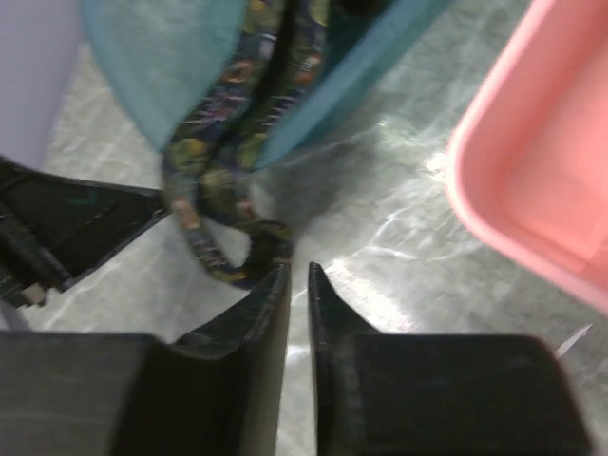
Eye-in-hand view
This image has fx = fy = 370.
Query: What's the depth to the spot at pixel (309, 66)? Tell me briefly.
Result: Around 19.5 centimetres.
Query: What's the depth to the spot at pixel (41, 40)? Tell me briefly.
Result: Around 40.2 centimetres.
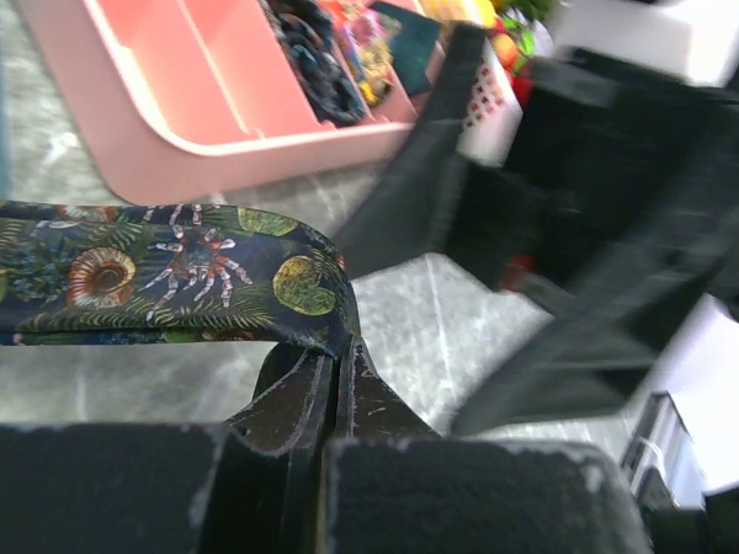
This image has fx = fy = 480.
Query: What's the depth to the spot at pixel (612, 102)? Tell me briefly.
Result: Around 16.8 centimetres.
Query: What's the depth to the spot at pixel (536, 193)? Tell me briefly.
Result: Around 19.5 centimetres.
